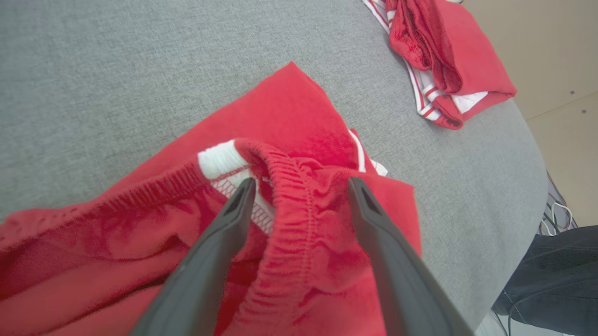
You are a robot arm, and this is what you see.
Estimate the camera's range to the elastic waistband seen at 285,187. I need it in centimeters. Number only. 10.0
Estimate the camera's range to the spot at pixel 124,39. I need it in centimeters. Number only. 13.7
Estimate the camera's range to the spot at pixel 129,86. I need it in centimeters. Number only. 13.0
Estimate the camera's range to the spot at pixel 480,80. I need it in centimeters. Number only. 23.0
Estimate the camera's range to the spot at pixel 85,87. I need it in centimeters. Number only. 12.1
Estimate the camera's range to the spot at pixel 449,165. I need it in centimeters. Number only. 22.5
